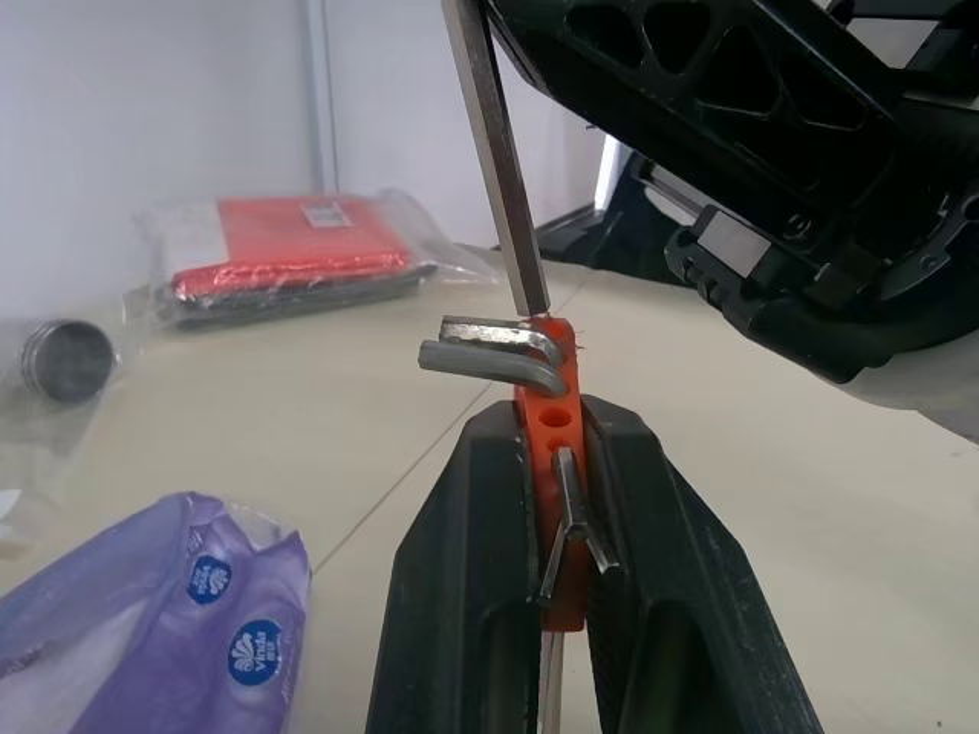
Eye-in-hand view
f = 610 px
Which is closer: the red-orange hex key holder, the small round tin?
the red-orange hex key holder

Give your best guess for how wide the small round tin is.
6.0 cm

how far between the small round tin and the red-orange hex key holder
46.4 cm

